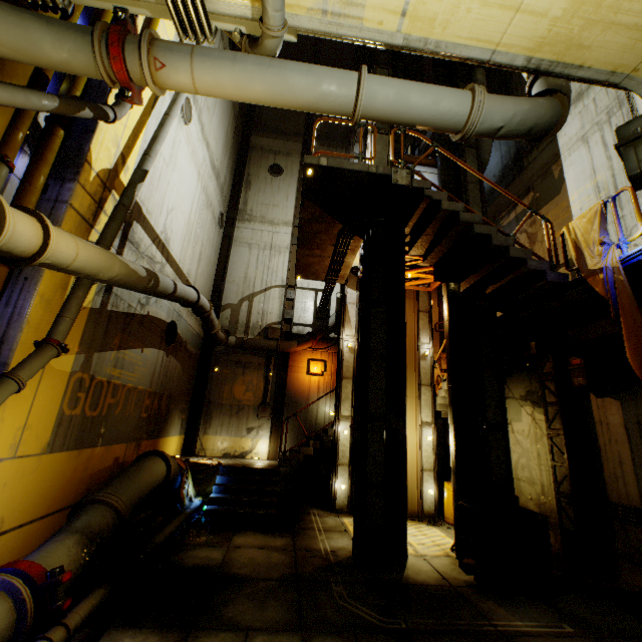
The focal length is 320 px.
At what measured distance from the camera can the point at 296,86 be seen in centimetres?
389

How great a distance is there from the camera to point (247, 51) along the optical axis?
4070mm

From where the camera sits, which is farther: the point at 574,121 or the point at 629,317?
the point at 574,121

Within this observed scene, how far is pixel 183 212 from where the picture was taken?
10469 millimetres

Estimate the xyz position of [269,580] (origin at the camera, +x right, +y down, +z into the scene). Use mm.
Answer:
(-944, 4740, 5867)

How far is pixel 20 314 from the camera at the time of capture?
188 inches

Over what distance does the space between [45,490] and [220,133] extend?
13.7m

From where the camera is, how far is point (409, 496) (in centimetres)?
1105

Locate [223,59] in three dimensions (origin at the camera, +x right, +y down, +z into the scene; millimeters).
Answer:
(-1149, -3069, 3770)

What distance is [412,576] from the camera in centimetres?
646

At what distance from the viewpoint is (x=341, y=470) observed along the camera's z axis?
36.5ft

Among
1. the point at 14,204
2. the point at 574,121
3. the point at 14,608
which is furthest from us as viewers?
the point at 574,121

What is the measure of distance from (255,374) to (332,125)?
15.2 meters

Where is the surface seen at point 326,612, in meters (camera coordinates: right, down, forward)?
(0.09, 4.54, 5.00)

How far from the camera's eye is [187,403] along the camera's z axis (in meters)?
13.0

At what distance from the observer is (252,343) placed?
45.6 feet

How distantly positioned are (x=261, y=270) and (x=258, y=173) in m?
5.83

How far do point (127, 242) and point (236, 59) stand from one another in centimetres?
509

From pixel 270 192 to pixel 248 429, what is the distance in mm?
12075

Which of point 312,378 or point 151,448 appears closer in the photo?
point 151,448

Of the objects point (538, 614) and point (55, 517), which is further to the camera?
point (55, 517)

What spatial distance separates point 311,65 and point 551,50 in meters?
2.83

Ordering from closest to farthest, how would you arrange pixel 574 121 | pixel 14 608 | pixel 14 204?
pixel 14 608
pixel 14 204
pixel 574 121
